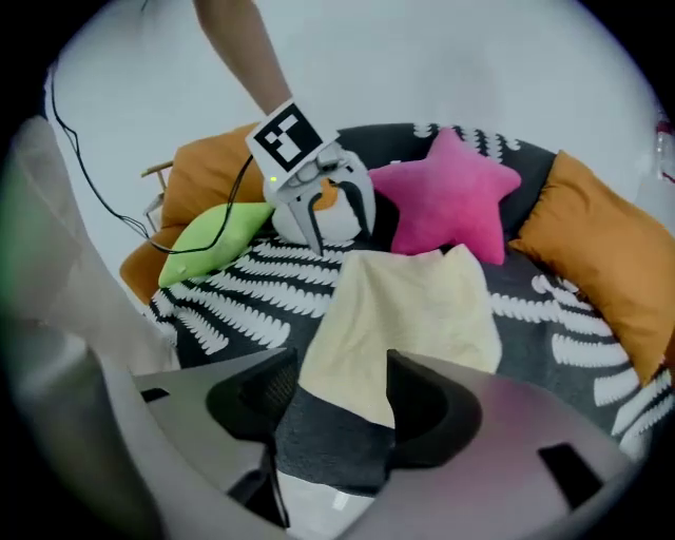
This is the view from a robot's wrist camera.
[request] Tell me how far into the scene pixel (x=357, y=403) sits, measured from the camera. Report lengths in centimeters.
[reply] about 14.1 centimeters
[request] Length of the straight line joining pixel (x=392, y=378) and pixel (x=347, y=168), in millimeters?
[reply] about 225 millimeters
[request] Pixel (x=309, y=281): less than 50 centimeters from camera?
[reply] yes
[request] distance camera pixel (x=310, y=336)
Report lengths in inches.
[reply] about 8.6 inches
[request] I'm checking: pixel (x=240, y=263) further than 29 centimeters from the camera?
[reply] yes
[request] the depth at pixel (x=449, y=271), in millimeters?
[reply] about 220 millimeters
